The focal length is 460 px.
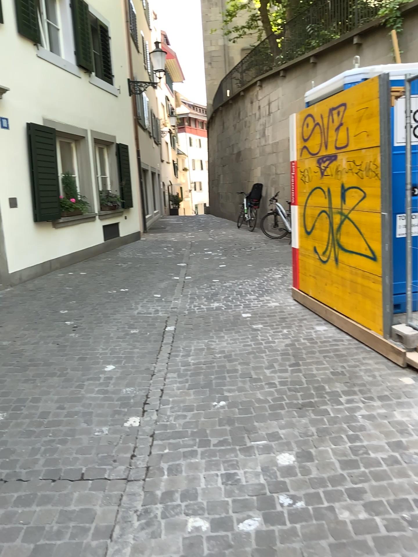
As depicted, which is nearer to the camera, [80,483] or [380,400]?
[80,483]

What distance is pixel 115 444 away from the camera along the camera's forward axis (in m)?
2.74

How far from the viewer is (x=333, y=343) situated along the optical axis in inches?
161

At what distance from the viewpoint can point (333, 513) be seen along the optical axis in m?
2.07

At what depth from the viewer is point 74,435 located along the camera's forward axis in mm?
2842

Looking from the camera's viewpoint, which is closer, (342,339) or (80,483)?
(80,483)

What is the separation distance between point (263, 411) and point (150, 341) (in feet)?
5.89

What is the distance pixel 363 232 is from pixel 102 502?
2.82 m

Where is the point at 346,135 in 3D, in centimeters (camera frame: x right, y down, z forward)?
(115, -120, 390)

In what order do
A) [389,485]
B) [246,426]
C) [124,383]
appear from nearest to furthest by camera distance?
[389,485]
[246,426]
[124,383]

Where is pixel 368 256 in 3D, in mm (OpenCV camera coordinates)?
(1314, -167, 3855)

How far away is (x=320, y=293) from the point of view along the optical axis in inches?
191

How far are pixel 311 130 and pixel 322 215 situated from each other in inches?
33.0

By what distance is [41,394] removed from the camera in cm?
338

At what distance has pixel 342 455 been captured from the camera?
248cm

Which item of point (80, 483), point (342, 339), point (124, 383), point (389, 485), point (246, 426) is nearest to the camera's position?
point (389, 485)

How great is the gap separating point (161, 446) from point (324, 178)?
3006 millimetres

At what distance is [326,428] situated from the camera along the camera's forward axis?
2.74 meters

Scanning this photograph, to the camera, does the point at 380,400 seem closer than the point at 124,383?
Yes

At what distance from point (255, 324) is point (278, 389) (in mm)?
1577

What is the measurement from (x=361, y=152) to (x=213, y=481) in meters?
2.69

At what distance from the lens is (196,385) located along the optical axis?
349 cm

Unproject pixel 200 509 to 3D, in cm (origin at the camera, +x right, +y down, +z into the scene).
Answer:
(-4, 108, 216)
